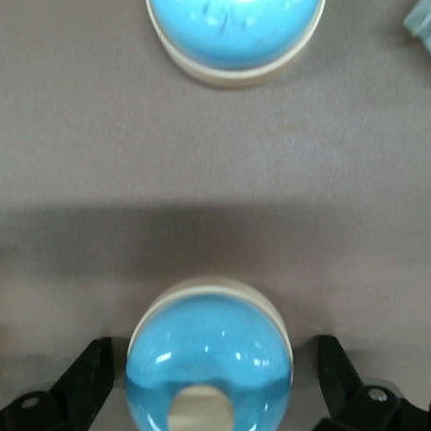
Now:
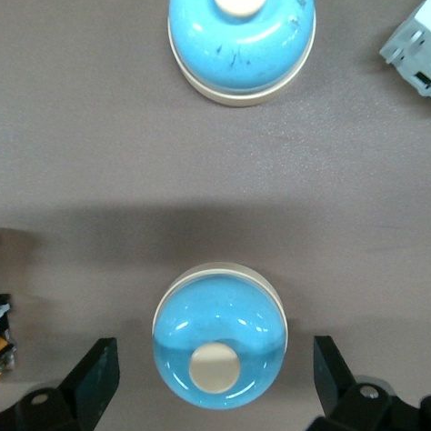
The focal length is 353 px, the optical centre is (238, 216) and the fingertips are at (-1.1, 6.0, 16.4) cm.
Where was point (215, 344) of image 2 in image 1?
[201, 387]
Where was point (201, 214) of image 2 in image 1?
[187, 218]
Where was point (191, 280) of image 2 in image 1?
[174, 301]
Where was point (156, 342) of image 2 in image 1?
[129, 379]
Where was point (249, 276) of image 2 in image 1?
[246, 295]
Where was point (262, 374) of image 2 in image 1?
[263, 417]
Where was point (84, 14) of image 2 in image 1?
out of view
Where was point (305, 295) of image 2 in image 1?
[314, 316]
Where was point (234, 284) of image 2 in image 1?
[226, 306]
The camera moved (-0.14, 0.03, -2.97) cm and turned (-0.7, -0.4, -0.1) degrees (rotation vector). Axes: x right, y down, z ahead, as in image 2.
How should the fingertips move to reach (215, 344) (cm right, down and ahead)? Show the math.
Match in image 1: (201, 387)
Lens distortion: small
With the camera's turn undone = (201, 387) rotated by (0.7, 0.4, 0.1) degrees = (203, 382)
Shift in y = 382 - 344 = 38 px
Pixels from centre = 382 - 216 = 166 px
Depth = (focal length * move down - pixels from centre * move ahead) / shift = (353 * 0.03 - 166 * (-2.97)) / 38 = (10.59 - (-493.02)) / 38 = 503.61 / 38 = 13.3 cm
Right of the camera = (x - centre x) * depth / focal length = (215 - 238) * 13.3 / 353 = -0.9 cm
Down from the camera = (y - centre y) * depth / focal length = (344 - 216) * 13.3 / 353 = 4.8 cm
From the fingertips = (right, down, depth) - fingertips = (-0.9, 4.8, 13.3) - (-1.1, 6.0, 16.4) = (0.2, -1.2, -3.1) cm
Between the fingers? maybe
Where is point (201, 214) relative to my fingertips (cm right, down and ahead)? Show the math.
Match in image 1: (187, 218)
Lens distortion: small
With the camera's turn undone = (187, 218) rotated by (0.7, 0.4, 0.1) degrees = (190, 214)
Shift in x = 190 - 201 = -11 px
Pixels from centre = 190 - 238 = -48 px
Depth = (focal length * move right - pixels from centre * move ahead) / shift = (353 * (-0.14) - (-48) * (-2.97)) / (-11) = (-49.42 - 142.56) / (-11) = -191.98 / (-11) = 17.5 cm
Right of the camera = (x - centre x) * depth / focal length = (201 - 238) * 17.5 / 353 = -1.8 cm
Down from the camera = (y - centre y) * depth / focal length = (214 - 216) * 17.5 / 353 = -0.1 cm
From the fingertips = (right, down, depth) - fingertips = (-1.8, -0.1, 17.5) - (-1.1, 6.0, 16.4) = (-0.7, -6.1, 1.1) cm
Between the fingers? no
